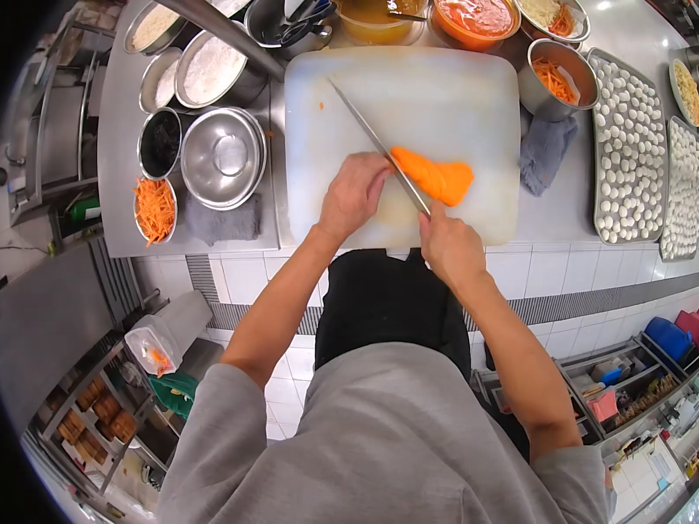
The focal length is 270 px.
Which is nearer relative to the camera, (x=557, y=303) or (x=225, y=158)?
(x=225, y=158)

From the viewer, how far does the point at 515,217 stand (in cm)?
39.7

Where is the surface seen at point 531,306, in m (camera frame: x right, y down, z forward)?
(1.169, 0.302, 1.440)

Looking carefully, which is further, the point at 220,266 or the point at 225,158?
the point at 220,266

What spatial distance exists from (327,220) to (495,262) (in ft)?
3.851

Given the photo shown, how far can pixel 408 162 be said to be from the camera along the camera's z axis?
37.4cm

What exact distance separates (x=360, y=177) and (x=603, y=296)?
6.723ft

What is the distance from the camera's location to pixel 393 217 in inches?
16.65

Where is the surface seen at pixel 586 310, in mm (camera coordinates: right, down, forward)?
(1635, 361, 1310)

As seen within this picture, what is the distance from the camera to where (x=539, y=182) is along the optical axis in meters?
0.376

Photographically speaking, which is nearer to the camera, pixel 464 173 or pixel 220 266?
pixel 464 173

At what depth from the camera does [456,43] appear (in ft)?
1.010

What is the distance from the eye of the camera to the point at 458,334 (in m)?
0.537

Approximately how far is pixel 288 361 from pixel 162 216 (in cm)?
134.4

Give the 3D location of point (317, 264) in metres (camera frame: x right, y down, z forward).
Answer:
(-0.046, 0.003, 0.383)

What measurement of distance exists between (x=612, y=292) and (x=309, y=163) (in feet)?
7.008

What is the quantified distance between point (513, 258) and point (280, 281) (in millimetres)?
1310

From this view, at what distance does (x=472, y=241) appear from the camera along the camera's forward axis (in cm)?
33.9

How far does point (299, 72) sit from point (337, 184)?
0.703ft

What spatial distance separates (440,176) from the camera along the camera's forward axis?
36.9 cm

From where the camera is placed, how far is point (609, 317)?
1265mm
